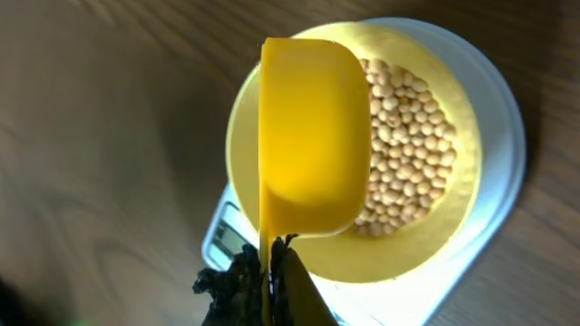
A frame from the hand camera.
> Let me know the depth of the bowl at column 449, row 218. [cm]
Approximately 17.1 centimetres
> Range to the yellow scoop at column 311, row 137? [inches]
Approximately 4.2 inches
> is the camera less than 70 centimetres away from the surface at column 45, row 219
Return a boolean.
True
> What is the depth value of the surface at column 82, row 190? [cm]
Approximately 39.4 centimetres
